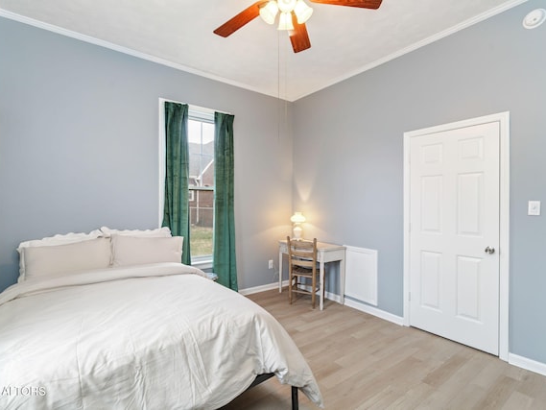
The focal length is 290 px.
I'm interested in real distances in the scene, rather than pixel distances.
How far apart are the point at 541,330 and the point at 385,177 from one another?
1832mm

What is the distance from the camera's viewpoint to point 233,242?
3.72 meters

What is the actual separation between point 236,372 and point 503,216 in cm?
244

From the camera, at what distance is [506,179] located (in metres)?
2.42

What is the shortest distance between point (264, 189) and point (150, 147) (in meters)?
1.64

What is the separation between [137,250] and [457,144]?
3149 mm

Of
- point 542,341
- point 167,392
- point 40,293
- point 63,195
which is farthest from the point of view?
point 63,195

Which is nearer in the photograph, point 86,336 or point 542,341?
point 86,336

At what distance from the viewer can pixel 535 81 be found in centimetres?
230

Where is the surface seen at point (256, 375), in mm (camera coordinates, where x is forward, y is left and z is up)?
(1599, 93, -958)

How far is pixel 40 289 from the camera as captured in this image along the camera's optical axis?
1.89m

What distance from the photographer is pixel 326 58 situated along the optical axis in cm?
321

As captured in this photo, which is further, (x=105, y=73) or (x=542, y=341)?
(x=105, y=73)

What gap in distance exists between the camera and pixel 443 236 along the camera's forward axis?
2.82 metres

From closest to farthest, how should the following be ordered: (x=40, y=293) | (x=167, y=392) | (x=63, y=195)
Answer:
(x=167, y=392) < (x=40, y=293) < (x=63, y=195)

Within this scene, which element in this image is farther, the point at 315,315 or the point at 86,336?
the point at 315,315

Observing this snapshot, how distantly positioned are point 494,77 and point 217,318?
2.96 m

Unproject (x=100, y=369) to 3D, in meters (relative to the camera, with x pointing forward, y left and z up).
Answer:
(1.18, 0.73, -0.69)

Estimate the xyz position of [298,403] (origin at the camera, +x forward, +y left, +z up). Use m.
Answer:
(1.85, -0.17, -1.29)

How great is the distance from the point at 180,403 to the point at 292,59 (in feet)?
10.7

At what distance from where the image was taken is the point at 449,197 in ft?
9.09

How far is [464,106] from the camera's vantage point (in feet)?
8.79

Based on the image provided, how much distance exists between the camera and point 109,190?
2948 millimetres
